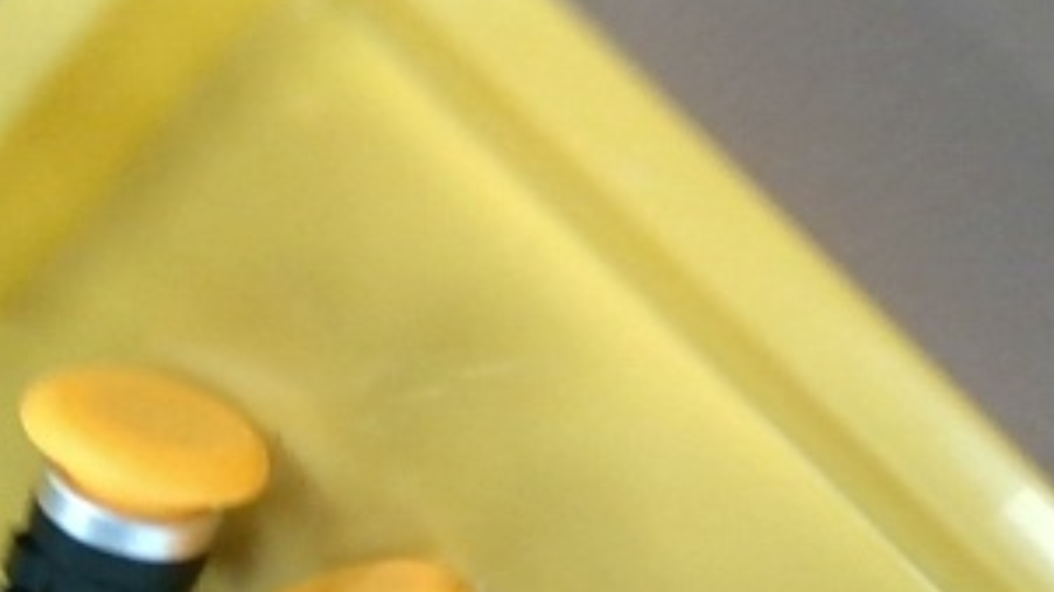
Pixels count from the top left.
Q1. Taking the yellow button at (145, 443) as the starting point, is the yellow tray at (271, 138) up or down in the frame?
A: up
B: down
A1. A: up

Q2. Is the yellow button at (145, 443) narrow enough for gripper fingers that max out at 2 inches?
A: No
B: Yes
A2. B: Yes

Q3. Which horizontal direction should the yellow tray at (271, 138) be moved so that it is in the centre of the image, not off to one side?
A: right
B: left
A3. A: right

